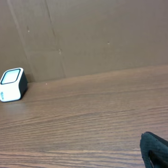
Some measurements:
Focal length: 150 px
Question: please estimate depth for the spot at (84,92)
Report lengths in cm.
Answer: 50.7 cm

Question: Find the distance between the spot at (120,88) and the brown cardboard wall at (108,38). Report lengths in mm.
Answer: 197 mm

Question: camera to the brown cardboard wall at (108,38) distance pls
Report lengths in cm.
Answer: 56.2 cm

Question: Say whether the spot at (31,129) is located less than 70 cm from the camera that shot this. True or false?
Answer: True

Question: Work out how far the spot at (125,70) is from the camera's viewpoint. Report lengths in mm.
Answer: 601 mm

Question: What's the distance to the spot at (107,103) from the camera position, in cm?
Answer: 43.1 cm

